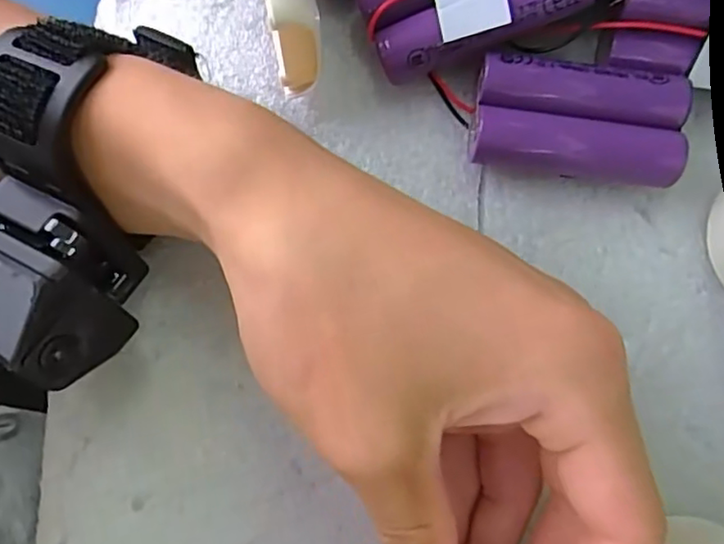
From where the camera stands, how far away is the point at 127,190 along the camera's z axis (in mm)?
154

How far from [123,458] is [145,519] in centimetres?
2.0

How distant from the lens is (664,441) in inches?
7.59

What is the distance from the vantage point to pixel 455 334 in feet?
0.401

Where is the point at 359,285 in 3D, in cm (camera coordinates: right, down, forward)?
(0.0, 0.3, 12.4)

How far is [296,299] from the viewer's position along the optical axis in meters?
0.125

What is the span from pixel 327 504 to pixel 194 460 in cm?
4.3

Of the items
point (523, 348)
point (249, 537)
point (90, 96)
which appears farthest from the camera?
point (249, 537)

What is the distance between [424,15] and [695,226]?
11.2cm

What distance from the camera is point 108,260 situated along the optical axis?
0.580 ft

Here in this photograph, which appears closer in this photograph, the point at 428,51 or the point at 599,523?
the point at 599,523

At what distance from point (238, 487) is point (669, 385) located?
0.455ft

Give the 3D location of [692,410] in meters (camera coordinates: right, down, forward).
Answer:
(0.105, 0.044, 0.194)

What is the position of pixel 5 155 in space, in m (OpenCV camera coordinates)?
(-0.094, -0.031, 0.162)

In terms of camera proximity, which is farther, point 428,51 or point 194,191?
point 428,51

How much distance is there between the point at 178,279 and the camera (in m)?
0.199

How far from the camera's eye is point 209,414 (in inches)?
7.55

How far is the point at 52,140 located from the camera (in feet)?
0.491

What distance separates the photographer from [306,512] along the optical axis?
18.8 cm

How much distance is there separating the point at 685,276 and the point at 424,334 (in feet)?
0.405

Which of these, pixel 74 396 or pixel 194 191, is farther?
pixel 74 396

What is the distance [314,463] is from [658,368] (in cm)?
11.3

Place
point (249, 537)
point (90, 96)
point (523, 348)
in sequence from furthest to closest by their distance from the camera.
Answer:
point (249, 537), point (90, 96), point (523, 348)
